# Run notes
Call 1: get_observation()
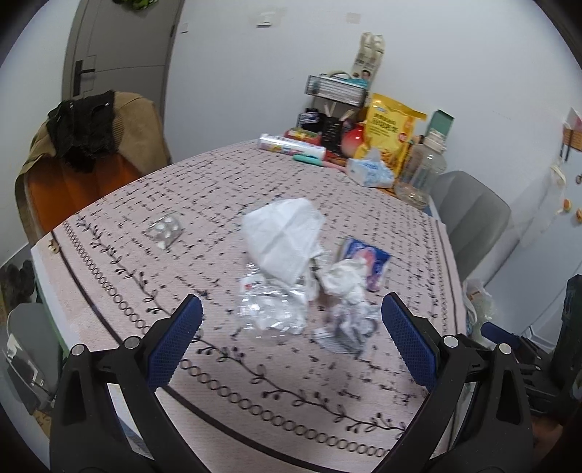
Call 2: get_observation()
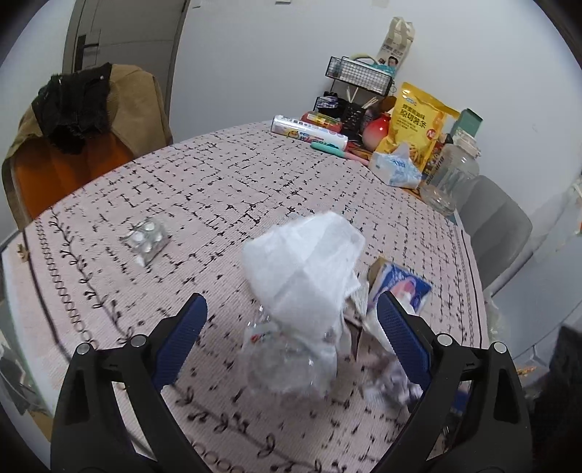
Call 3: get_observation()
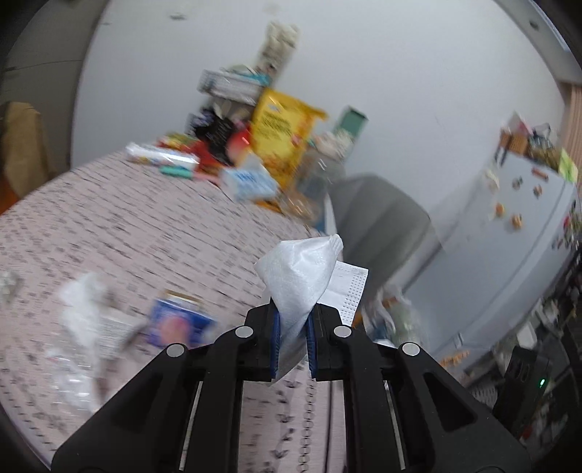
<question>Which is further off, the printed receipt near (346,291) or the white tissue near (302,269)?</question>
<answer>The printed receipt.</answer>
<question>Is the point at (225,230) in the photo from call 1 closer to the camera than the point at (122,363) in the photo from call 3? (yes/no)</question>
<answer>No.</answer>
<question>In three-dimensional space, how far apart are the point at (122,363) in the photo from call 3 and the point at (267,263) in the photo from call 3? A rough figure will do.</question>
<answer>22 cm.</answer>
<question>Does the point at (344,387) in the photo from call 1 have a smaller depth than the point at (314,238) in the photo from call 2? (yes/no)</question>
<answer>No.</answer>
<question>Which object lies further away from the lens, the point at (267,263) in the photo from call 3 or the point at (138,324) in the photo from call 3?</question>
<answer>The point at (138,324) in the photo from call 3.</answer>
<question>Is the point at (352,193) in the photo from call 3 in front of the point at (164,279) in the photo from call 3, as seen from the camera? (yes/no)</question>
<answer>No.</answer>
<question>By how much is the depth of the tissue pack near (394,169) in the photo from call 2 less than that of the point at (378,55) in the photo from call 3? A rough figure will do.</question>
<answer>20 cm.</answer>
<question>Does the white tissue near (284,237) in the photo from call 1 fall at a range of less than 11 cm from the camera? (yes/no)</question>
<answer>No.</answer>
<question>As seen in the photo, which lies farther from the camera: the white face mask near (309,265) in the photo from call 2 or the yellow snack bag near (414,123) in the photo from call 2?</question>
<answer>The yellow snack bag.</answer>
